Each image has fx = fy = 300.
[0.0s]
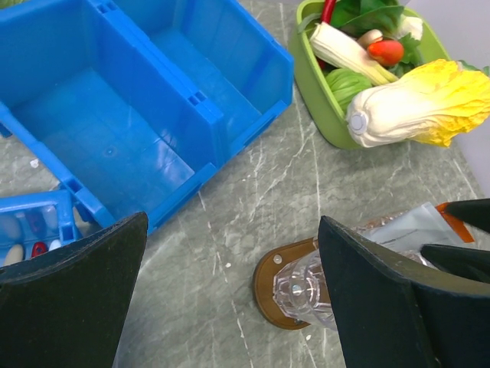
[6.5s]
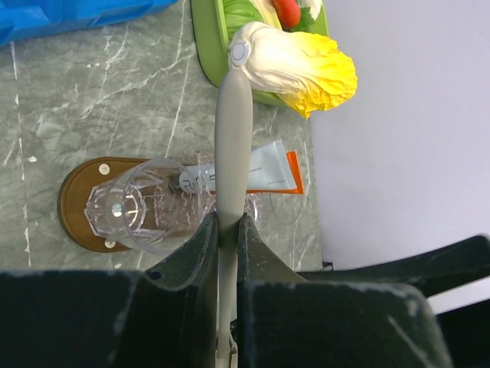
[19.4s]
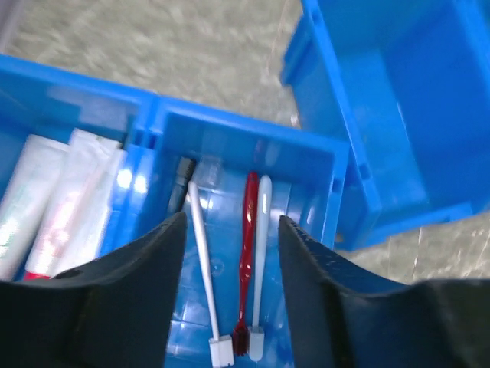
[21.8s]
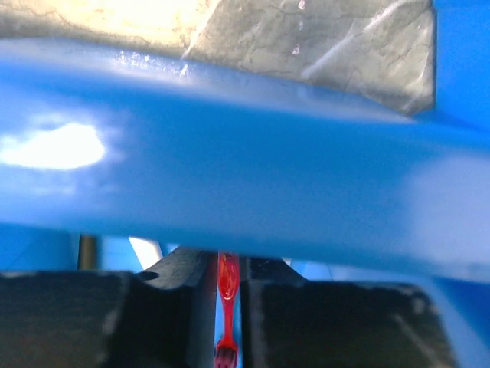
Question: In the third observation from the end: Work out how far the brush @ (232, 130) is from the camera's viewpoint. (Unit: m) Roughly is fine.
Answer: 0.12

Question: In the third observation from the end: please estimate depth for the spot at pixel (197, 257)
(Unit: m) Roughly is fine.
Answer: 0.09

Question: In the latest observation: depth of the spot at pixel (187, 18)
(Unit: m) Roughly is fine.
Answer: 0.11

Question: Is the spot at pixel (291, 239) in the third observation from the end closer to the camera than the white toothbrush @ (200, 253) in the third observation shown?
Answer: No.

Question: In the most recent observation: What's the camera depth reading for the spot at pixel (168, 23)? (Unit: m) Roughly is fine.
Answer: 0.11

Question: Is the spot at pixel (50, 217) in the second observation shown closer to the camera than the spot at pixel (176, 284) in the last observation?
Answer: No.

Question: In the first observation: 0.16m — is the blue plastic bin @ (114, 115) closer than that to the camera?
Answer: No.

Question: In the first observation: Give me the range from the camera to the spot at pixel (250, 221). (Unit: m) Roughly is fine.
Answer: 0.42

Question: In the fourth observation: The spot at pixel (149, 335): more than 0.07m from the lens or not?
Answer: No.

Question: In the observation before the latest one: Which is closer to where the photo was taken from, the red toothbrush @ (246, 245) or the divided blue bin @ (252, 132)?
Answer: divided blue bin

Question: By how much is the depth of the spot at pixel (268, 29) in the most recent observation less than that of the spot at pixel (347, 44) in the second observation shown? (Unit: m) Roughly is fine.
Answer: 0.60

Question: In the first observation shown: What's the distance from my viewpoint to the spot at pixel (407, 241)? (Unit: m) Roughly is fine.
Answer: 0.31

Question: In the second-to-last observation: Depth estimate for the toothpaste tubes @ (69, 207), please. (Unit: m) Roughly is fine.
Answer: 0.28

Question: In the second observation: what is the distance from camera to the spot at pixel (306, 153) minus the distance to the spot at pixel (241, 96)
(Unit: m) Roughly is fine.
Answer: 0.60

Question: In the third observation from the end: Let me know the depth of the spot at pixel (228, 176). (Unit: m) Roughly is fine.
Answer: 0.13

